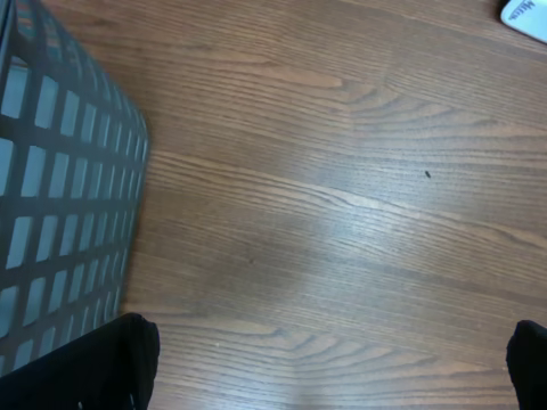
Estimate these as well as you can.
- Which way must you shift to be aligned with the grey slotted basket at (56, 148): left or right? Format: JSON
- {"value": "left"}
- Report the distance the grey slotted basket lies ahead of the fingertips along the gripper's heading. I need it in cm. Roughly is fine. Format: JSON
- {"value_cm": 13}
